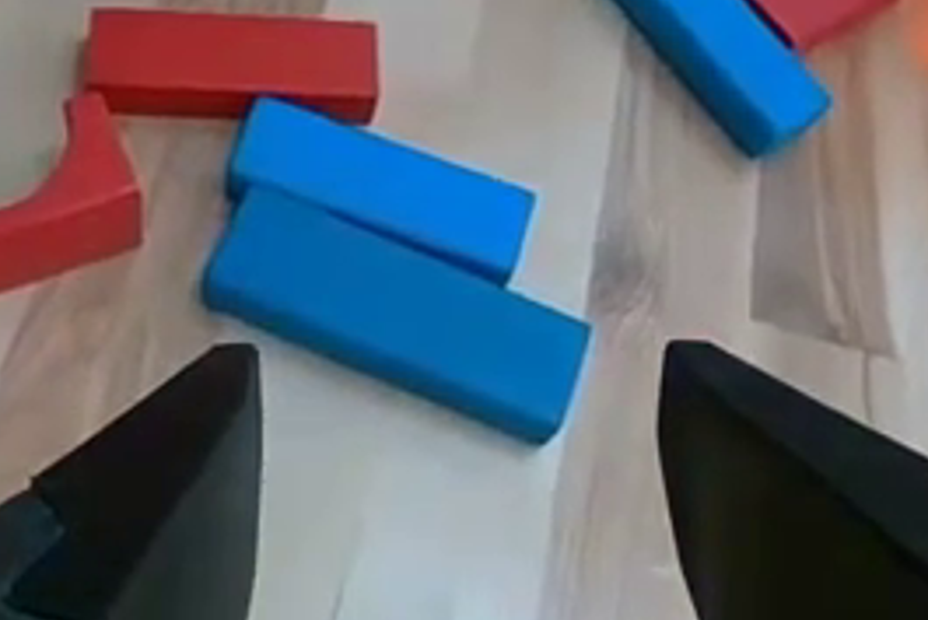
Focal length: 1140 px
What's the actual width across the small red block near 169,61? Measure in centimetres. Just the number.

2.7

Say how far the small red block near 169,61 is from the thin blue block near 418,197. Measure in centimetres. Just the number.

7.3

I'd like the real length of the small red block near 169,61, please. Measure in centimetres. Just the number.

7.5

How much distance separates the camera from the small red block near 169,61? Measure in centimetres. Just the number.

29.2

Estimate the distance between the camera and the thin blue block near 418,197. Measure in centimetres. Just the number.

28.3

